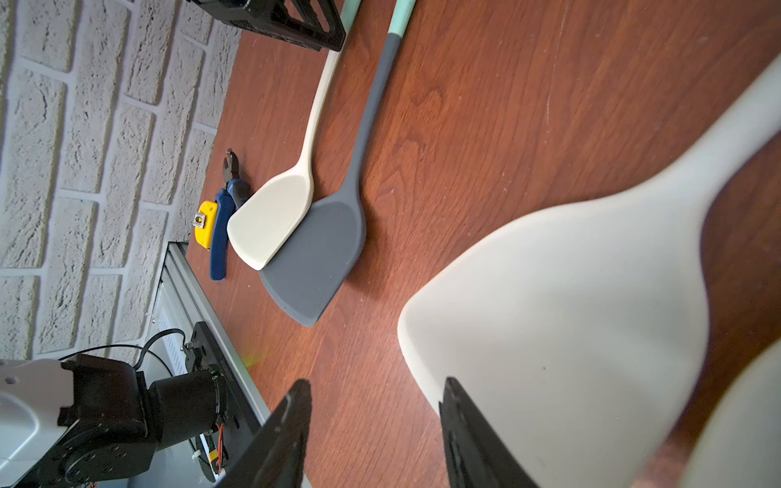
### How far the fingers are from the teal handle near (x=397, y=27) (centimetres)?
21.7 cm

